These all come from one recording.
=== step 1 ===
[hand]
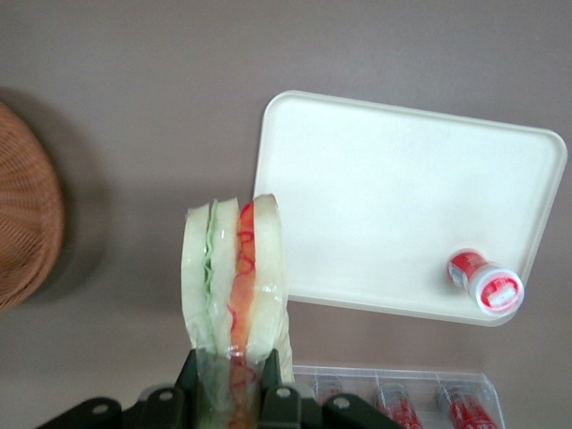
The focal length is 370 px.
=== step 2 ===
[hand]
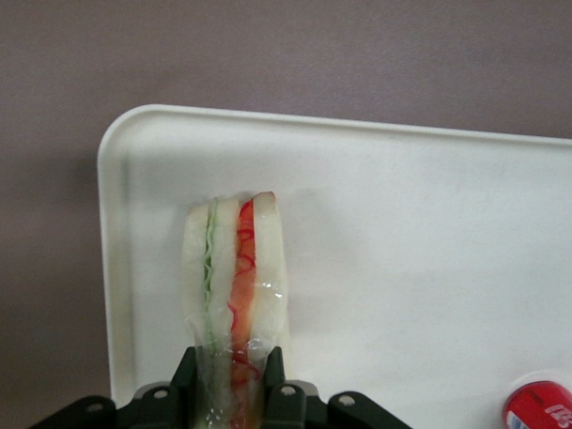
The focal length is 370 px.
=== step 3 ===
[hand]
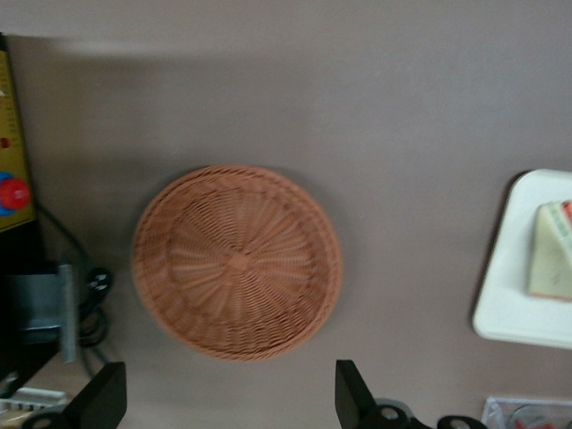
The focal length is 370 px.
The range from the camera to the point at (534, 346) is 58 centimetres.
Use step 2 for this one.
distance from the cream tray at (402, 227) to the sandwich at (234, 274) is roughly 11 centimetres
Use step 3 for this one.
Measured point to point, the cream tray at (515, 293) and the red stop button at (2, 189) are 74 centimetres apart.
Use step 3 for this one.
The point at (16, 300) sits 50 centimetres from the camera.
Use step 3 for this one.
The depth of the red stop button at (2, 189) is 46 centimetres.
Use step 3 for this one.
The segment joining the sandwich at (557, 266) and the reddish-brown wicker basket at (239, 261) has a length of 46 centimetres.
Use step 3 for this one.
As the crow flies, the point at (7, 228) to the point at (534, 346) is 80 centimetres.
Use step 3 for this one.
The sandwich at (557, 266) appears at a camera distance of 52 centimetres.
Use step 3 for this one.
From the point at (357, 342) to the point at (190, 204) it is 34 centimetres.
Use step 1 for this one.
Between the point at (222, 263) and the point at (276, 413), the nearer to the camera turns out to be the point at (276, 413).
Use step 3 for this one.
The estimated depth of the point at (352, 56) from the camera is 48 centimetres.
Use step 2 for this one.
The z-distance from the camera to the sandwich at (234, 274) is 16 centimetres.
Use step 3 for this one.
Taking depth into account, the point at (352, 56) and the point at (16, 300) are 57 centimetres apart.
